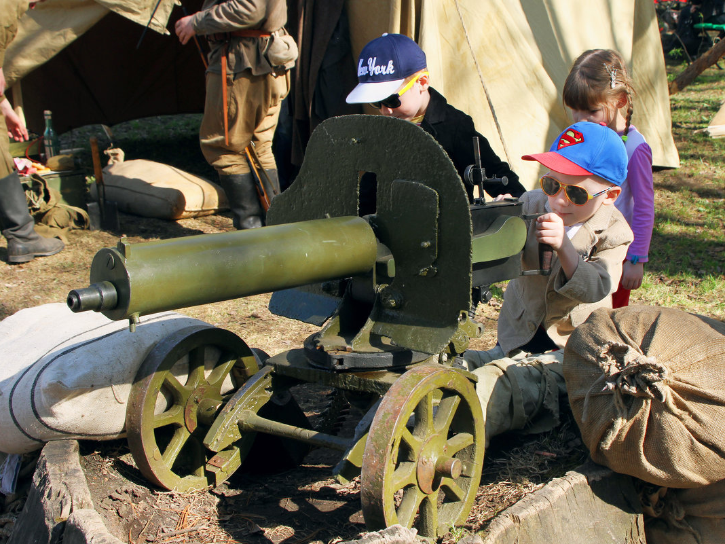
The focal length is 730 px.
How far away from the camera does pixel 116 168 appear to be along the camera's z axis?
772 cm

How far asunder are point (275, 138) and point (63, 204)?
209cm

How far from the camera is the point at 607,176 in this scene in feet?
9.24

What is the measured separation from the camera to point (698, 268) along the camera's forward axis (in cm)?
582

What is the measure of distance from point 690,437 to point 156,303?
177cm

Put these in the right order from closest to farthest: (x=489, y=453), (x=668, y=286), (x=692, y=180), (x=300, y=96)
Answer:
(x=489, y=453) → (x=668, y=286) → (x=300, y=96) → (x=692, y=180)

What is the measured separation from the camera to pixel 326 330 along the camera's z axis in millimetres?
2613

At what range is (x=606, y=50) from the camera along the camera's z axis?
3.70 m

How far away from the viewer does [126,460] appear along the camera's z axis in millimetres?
2978

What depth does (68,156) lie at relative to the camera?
22.3 ft

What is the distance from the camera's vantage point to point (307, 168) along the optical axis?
2807 millimetres

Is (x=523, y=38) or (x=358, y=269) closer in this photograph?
(x=358, y=269)

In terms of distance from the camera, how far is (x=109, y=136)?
9.45m

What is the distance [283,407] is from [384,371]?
0.64 metres

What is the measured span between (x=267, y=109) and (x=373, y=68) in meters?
3.20

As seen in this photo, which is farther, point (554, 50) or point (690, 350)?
point (554, 50)

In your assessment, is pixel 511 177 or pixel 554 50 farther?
pixel 554 50

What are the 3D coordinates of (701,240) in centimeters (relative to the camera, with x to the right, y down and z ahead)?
(300, -28, 645)

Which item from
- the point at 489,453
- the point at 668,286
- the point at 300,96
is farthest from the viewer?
the point at 300,96

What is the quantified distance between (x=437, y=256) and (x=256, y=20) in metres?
3.83

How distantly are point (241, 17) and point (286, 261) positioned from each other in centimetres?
388

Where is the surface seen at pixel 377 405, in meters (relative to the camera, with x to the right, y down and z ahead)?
(0.05, 0.45, 2.47)

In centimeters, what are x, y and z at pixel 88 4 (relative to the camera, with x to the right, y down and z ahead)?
(-251, -245, 668)
